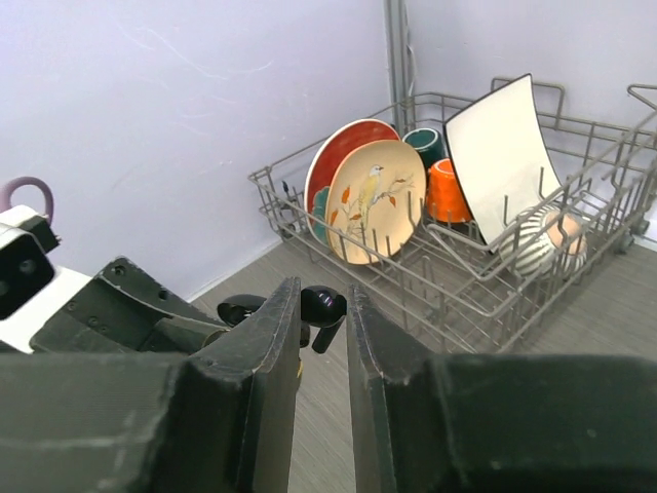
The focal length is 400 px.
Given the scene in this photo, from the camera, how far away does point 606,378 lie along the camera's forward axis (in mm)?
33

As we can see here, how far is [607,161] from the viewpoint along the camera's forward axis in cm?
64.3

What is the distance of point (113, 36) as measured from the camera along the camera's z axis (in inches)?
21.04

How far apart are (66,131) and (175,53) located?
0.619ft

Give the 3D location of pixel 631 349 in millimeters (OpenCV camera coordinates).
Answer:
(380, 131, 500)

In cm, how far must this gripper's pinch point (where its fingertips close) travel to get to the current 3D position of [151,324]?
16.2

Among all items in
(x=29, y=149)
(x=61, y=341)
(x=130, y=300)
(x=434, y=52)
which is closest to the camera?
(x=61, y=341)

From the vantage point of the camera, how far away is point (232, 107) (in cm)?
67.4

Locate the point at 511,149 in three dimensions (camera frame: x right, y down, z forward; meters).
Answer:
(0.282, -0.150, 0.620)

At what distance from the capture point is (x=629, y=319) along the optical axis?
53.2 cm

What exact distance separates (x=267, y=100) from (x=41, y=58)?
0.328m

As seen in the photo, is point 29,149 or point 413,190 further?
point 413,190

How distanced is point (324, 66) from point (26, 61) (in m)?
0.463

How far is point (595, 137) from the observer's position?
0.648 m

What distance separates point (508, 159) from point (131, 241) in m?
0.618

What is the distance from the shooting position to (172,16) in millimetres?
567

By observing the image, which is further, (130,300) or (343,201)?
(343,201)

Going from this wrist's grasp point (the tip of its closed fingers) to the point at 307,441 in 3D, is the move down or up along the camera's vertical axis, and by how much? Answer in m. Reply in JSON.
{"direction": "down", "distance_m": 0.219}

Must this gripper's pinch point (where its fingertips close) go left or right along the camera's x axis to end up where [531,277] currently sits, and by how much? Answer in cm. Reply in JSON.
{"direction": "right", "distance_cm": 20.8}

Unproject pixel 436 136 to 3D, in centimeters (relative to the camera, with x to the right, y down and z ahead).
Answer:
(20.3, -20.9, 76.4)

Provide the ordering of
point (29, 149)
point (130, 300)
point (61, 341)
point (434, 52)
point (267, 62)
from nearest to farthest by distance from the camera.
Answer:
point (61, 341)
point (130, 300)
point (29, 149)
point (267, 62)
point (434, 52)

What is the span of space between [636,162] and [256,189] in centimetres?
63.5

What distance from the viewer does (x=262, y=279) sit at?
2.346 ft

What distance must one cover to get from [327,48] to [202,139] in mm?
291

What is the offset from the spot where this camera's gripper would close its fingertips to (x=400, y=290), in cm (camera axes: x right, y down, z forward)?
(11.2, 5.0, 47.4)

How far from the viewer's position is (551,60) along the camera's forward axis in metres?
0.643

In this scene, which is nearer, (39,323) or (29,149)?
(39,323)
